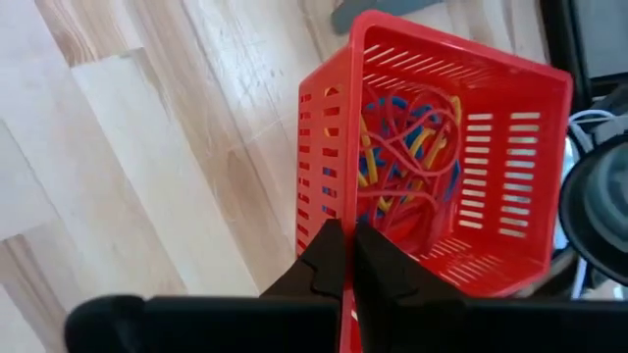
**Question:** I'd like the distance from the camera to the spot at (495, 212).
A: 4.3 centimeters
B: 19.9 centimeters
C: 9.3 centimeters
D: 42.9 centimeters
**Answer:** B

**Question:** Which sits in front relative to the camera, the spot at (74, 299) or the spot at (374, 96)?
A: the spot at (374, 96)
B: the spot at (74, 299)
**Answer:** A

**Question:** does the red basket at (496, 147) exceed 36 centimeters in distance from the camera
A: Yes
B: No
**Answer:** B

**Question:** How far does the spot at (21, 104) sit from the spot at (250, 93)?
A: 13.3 centimeters
B: 6.9 centimeters
**Answer:** A

**Question:** Along the viewing direction, how far away is the spot at (372, 212)?
A: 33.7 centimeters
B: 18.2 centimeters
**Answer:** B

**Question:** How distant is the red basket at (496, 147) from the spot at (195, 108)?
A: 10.7 centimeters
B: 19.6 centimeters
**Answer:** B

**Question:** How long would a straight line from the spot at (372, 212) to the spot at (74, 299) be?
A: 19.5 centimeters
B: 37.9 centimeters
**Answer:** A

**Question:** The spot at (195, 108) — depth?
A: 43.9 centimeters
B: 21.6 centimeters
C: 5.3 centimeters
D: 10.7 centimeters
**Answer:** B

